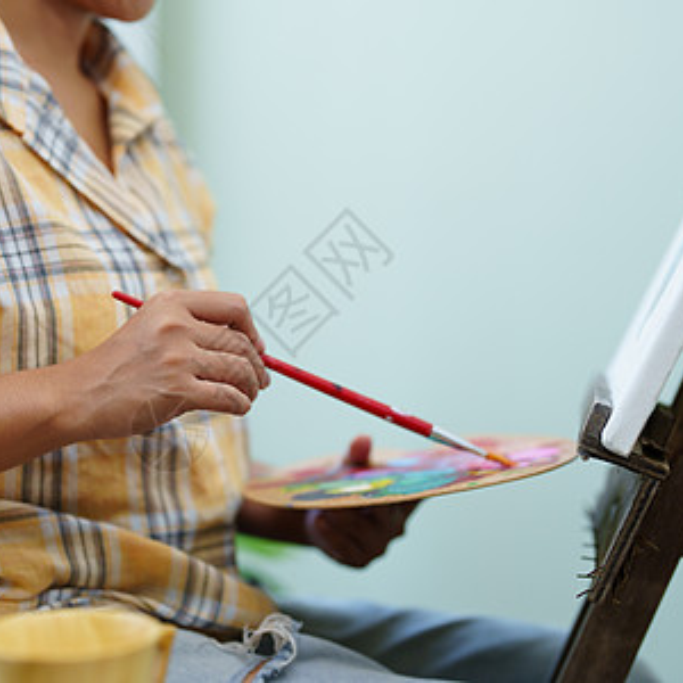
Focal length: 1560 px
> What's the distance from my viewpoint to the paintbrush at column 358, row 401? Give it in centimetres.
94.9 cm
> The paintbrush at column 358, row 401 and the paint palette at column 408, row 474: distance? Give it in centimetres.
8.9 cm
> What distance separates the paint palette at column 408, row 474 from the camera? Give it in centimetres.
101.2 cm
